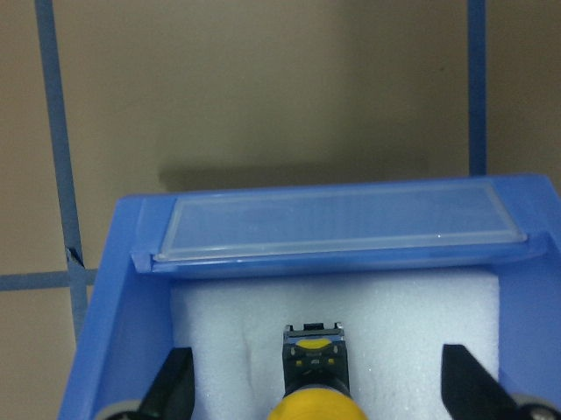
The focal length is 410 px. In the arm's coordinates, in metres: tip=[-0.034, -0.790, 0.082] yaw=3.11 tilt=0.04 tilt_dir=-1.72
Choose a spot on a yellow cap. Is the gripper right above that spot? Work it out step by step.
Yellow cap: at (312, 402)
Spot straight below the gripper: (314, 356)
Error right in the picture ≈ -0.003 m
Error up in the picture ≈ -0.005 m
Picture right, in the arm's axes = (cos(yaw), sin(yaw)) = (cos(3.11), sin(3.11)) = (-1.000, 0.032)
Picture up, in the arm's axes = (-sin(yaw), cos(yaw)) = (-0.032, -1.000)
Move = error right * picture right + error up * picture up = -0.003 * (-1.000, 0.032) + (-0.005) * (-0.032, -1.000) = (0.003, 0.005) m
New position = tip + move = (-0.034, -0.790) + (0.003, 0.005) = (-0.031, -0.785) m
Distance to move = sqrt(0.003^2 + 0.005^2) = 0.006 m
Lined up (within 0.02 m)? 0.006 < 0.02, so yes
